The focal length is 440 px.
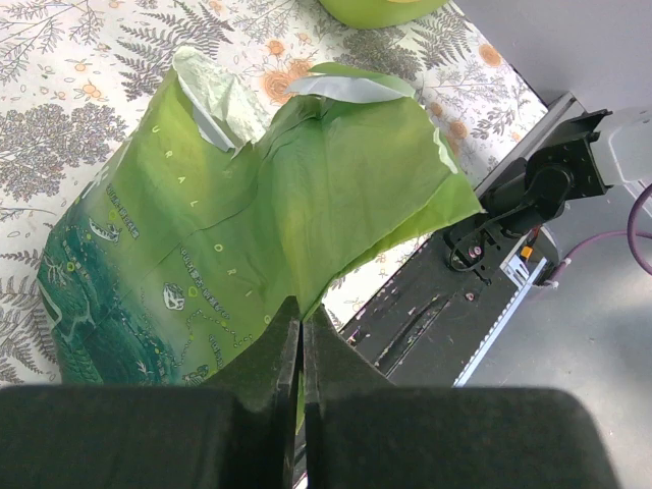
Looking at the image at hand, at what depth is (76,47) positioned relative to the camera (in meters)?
0.406

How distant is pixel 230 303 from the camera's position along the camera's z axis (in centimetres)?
18.9

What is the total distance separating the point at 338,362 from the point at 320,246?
0.060 metres

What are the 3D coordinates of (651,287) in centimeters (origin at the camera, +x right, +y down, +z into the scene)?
(46.1, 6.2, 63.2)

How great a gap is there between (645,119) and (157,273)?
1.361 feet

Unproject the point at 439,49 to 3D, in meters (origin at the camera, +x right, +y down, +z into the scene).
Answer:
(0.160, -0.276, 0.627)

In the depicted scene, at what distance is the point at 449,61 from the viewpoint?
0.626 m

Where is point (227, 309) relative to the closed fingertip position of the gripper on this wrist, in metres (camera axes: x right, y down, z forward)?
(-0.035, 0.008, 0.041)

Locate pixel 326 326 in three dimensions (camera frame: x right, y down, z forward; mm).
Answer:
(0, 21, 113)

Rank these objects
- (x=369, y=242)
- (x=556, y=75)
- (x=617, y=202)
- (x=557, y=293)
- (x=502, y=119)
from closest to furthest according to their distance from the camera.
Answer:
(x=369, y=242) < (x=557, y=293) < (x=502, y=119) < (x=617, y=202) < (x=556, y=75)

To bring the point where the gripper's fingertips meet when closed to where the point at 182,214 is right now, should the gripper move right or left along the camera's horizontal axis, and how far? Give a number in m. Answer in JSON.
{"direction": "left", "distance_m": 0.057}

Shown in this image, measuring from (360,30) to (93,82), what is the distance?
1.111 ft

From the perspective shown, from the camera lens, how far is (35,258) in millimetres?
333

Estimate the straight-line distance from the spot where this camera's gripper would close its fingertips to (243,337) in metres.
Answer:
0.050

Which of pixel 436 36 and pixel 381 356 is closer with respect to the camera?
pixel 381 356

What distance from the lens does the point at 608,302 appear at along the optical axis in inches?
22.97

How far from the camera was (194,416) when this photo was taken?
0.103 ft

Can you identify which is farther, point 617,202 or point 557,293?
point 617,202

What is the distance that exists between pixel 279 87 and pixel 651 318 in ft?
1.906

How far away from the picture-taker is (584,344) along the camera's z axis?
1.772 feet

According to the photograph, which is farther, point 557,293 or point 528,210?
point 557,293

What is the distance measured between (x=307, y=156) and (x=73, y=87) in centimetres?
33.9

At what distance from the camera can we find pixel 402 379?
0.423 metres

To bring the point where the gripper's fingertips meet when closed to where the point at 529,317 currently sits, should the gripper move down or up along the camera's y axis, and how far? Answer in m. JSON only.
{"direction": "down", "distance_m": 0.065}

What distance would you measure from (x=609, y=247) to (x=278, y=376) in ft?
2.232

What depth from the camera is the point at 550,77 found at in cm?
73.1

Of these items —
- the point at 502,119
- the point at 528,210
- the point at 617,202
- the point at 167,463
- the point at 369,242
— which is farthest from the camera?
the point at 617,202
